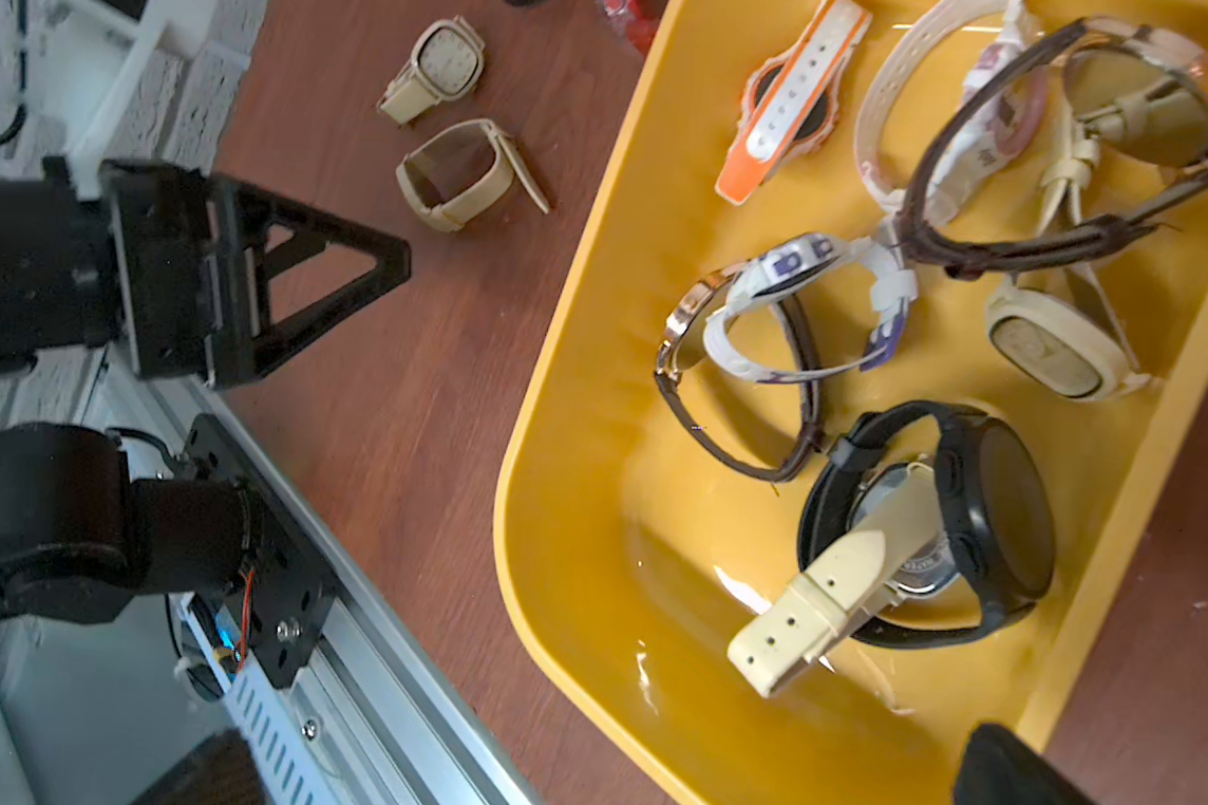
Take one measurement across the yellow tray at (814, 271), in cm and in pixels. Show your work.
Physical size ≈ 16.7 cm
Endpoints: (604, 179), (1184, 432)
Size in pixels = sqrt((1184 - 604)^2 + (432 - 179)^2) = 633 px
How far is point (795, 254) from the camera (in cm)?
21.2
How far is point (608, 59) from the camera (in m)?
0.330
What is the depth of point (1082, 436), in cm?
19.9
